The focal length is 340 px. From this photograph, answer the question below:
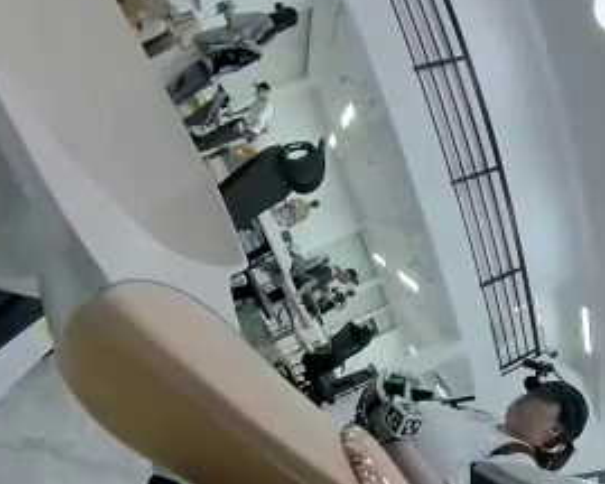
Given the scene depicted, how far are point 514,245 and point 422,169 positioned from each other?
63.82 inches

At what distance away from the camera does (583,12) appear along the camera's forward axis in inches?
120.67

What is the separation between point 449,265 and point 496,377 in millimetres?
1959

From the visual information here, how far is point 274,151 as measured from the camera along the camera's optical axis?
3.180 ft

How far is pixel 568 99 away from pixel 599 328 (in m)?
3.680

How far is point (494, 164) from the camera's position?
3.760 m

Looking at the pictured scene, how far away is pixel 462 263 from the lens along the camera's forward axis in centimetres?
393.2

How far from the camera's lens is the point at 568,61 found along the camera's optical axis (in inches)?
138.10

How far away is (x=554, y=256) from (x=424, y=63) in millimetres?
3159

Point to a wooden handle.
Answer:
(270, 449)

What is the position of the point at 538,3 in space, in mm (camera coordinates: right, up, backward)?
(2877, 3422, -3487)

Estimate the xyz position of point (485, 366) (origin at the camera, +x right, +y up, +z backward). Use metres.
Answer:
(2.528, -1.735, -4.064)

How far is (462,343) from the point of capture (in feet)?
13.272

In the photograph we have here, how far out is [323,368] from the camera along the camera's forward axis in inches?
131.20

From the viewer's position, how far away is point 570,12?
3.202 metres
